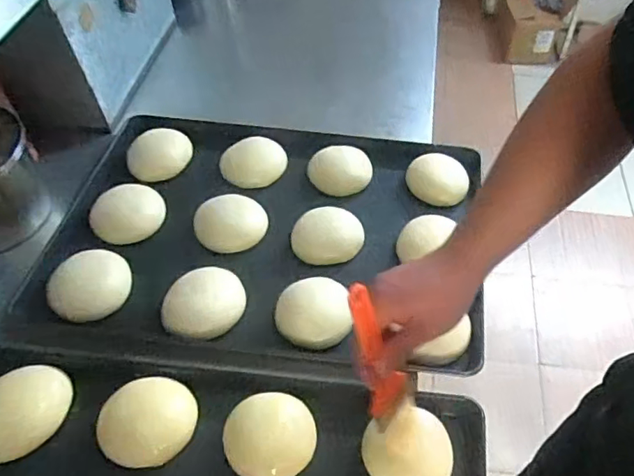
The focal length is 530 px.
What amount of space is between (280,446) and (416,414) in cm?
15.4

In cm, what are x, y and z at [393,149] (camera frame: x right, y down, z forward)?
(12.7, -14.6, 86.2)

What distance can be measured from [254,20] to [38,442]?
2.939ft

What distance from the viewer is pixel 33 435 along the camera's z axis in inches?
25.62

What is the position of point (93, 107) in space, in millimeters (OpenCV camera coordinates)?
(-356, -212, 925)

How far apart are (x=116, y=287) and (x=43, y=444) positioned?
0.643 feet

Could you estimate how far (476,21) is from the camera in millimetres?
2228

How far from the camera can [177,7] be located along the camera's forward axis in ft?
3.79

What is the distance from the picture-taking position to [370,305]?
44.8 centimetres

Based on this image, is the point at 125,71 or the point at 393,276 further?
the point at 125,71

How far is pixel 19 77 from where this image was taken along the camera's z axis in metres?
0.84

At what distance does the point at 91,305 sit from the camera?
73.7cm

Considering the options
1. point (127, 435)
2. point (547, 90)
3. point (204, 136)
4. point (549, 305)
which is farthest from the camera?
point (549, 305)

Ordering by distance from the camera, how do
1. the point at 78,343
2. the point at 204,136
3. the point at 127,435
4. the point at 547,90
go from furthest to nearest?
the point at 204,136
the point at 78,343
the point at 127,435
the point at 547,90

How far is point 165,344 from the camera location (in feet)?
2.25

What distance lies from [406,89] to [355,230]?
480mm

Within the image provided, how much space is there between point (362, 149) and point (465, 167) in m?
0.17

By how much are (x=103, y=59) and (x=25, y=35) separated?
13.0cm

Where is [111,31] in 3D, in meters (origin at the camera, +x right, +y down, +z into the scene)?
(-0.325, -0.335, 0.912)

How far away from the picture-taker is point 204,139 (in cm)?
89.8

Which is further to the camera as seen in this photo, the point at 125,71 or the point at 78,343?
the point at 125,71

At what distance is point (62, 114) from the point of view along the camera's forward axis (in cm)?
91.1

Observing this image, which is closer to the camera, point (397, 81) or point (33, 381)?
point (33, 381)
